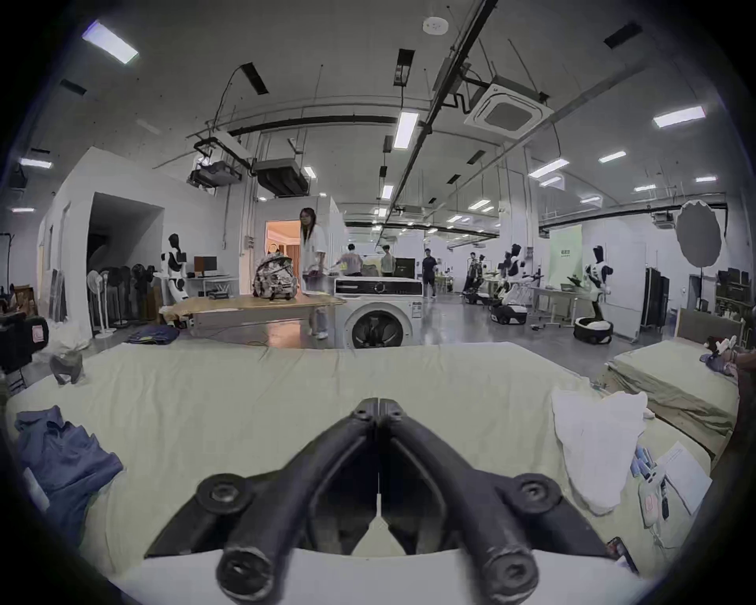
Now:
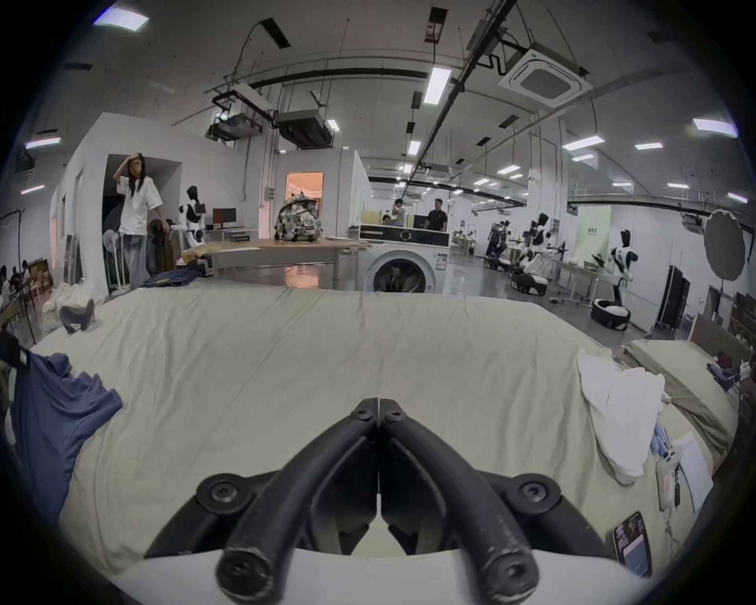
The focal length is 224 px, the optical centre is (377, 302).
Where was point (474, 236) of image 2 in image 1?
[451, 273]
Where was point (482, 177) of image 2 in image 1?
[454, 214]
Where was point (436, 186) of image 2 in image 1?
[410, 226]
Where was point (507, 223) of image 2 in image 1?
[482, 257]
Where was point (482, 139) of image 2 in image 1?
[452, 177]
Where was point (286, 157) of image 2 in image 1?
[265, 205]
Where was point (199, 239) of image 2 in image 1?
[180, 288]
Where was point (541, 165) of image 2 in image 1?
[510, 196]
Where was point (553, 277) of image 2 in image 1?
[533, 304]
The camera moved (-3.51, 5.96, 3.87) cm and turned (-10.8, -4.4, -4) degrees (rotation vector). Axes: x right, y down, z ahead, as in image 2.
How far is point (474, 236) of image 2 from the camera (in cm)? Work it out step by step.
Same point in image 1: (451, 273)
Lens distortion: too large to triangulate
Estimated depth ≈ 708.8 cm
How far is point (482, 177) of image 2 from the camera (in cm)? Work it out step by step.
Same point in image 1: (454, 214)
Lens distortion: too large to triangulate
Estimated depth ≈ 696.3 cm
